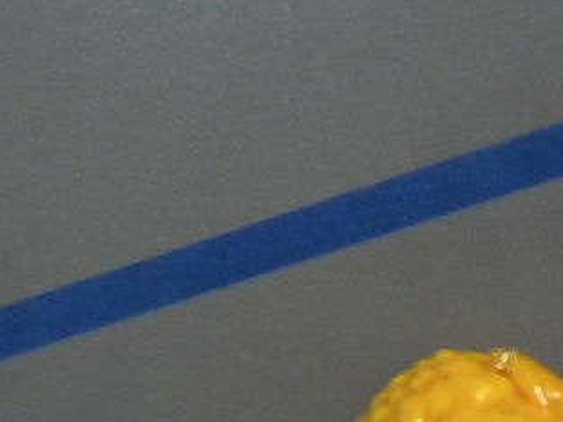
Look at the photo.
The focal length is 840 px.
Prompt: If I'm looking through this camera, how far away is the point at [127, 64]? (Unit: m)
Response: About 0.161 m

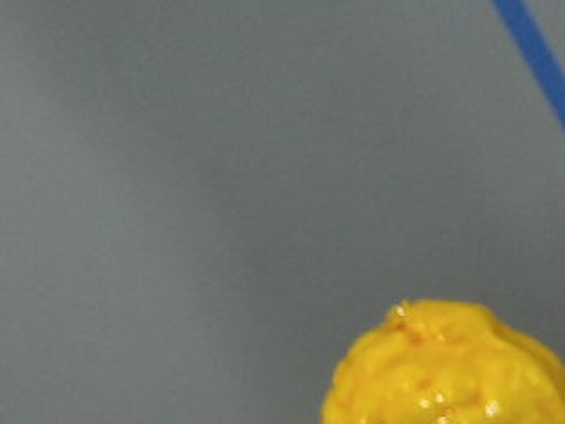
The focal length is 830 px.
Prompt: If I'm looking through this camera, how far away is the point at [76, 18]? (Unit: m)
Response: About 0.356 m

